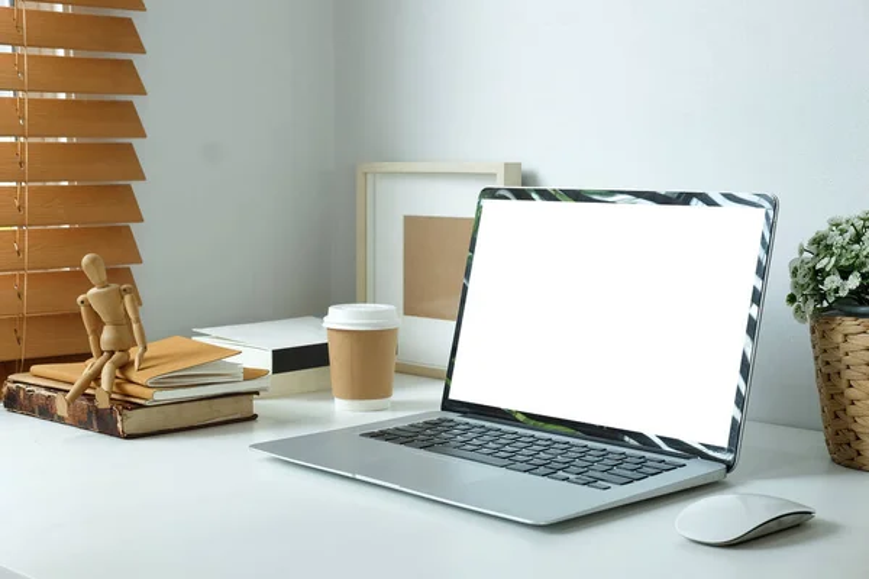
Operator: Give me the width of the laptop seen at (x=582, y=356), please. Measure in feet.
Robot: Just about 1.0 feet.
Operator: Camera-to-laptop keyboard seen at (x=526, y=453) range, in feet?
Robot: I'd estimate 4.4 feet.
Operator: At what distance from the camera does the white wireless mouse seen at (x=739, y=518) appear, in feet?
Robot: Estimated at 3.8 feet.
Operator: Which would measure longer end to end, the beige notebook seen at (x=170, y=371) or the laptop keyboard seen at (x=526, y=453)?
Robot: The laptop keyboard, at its longest.
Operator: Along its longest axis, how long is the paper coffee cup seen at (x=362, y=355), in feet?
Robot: Roughly 0.3 feet.
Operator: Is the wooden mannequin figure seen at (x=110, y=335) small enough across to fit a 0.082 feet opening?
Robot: nope
